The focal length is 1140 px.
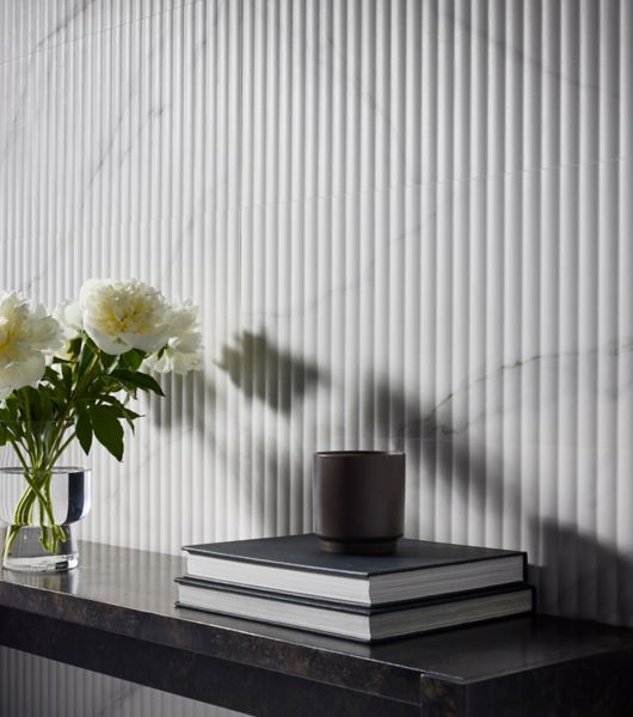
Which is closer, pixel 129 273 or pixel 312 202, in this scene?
pixel 312 202

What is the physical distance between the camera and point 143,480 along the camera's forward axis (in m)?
1.23

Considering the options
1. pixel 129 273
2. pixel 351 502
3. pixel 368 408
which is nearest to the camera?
pixel 351 502

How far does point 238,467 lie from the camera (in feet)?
3.68

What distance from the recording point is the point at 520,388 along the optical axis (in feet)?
2.92

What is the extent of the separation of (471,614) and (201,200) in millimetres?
540

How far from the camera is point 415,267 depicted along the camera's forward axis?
3.17 feet

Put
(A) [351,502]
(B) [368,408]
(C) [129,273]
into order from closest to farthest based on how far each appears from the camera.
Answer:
(A) [351,502], (B) [368,408], (C) [129,273]

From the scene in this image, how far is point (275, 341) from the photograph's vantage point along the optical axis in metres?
1.09

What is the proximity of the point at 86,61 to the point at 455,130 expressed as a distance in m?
0.55

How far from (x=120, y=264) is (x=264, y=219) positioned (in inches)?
9.2

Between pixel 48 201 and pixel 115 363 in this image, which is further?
pixel 48 201

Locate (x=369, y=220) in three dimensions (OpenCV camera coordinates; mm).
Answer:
(47, -121, 1007)

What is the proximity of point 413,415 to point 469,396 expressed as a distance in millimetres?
62

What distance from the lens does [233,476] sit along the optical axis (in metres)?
1.13

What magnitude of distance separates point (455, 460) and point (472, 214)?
0.20 meters

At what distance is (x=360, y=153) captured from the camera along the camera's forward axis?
1020 millimetres

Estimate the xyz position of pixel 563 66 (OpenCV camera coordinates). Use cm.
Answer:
(19, -22, 87)

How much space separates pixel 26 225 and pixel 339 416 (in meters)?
0.57

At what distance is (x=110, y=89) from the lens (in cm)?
128

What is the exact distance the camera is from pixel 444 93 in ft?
3.11

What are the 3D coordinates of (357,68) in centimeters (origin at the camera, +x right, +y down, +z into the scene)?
(4, -26, 103)
